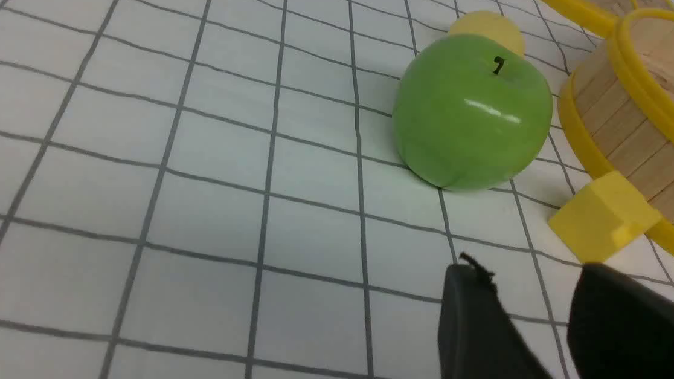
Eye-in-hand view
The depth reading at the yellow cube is 27.9 centimeters.
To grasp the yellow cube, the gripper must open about 4.7 centimeters.
